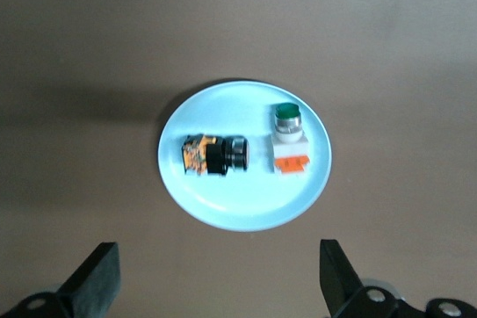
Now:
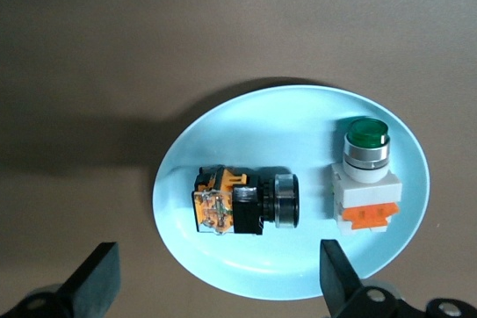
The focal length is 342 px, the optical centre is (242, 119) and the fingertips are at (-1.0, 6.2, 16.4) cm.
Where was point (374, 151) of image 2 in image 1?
[291, 121]
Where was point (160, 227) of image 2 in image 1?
[162, 171]
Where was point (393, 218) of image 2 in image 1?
[306, 165]
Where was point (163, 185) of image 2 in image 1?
[165, 144]
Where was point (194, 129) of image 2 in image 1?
[183, 107]
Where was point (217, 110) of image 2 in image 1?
[197, 95]
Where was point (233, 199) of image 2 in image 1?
[206, 152]
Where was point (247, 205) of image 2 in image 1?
[215, 156]
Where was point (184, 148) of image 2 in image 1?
[177, 120]
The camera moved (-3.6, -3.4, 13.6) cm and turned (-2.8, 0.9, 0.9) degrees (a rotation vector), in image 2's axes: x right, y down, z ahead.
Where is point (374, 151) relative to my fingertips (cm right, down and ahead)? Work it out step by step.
Same point in image 1: (291, 121)
Lens distortion: small
Corrected for the turn = (291, 121) rotated by (2.8, -0.9, -0.9) degrees = (285, 104)
Disparity in x = 285 - 374 = -89 px
Pixels from centre = 285 - 242 = 43 px
Depth = (focal length * move right - pixels from centre * move ahead) / disparity = (342 * (-3.6) - 43 * 13.6) / (-89) = (-1231.2 - 584.8) / (-89) = -1816 / (-89) = 20.4 cm
Right of the camera = (x - centre x) * depth / focal length = (374 - 242) * 20.4 / 342 = 7.9 cm
Down from the camera = (y - centre y) * depth / focal length = (151 - 119) * 20.4 / 342 = 1.9 cm
From the fingertips = (right, down, depth) - fingertips = (7.9, 1.9, 20.4) - (-1.0, 6.2, 16.4) = (8.9, -4.3, 4.0) cm
Is that point where the fingertips would close? no
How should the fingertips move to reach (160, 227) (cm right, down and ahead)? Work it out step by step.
Same point in image 1: (162, 171)
Lens distortion: small
Corrected for the turn = (162, 171) rotated by (2.8, -0.9, -0.9) degrees = (158, 155)
Disparity in y = 155 - 227 = -72 px
Pixels from centre = 155 - 119 = 36 px
Depth = (focal length * move down - pixels from centre * move ahead) / disparity = (342 * (-3.4) - 36 * 13.6) / (-72) = (-1162.8 - 489.6) / (-72) = -1652.4 / (-72) = 23.0 cm
Right of the camera = (x - centre x) * depth / focal length = (160 - 242) * 23.0 / 342 = -5.5 cm
Down from the camera = (y - centre y) * depth / focal length = (227 - 119) * 23.0 / 342 = 7.3 cm
From the fingertips = (right, down, depth) - fingertips = (-5.5, 7.3, 23.0) - (-1.0, 6.2, 16.4) = (-4.5, 1.1, 6.6) cm
Is that point where the fingertips would close? no
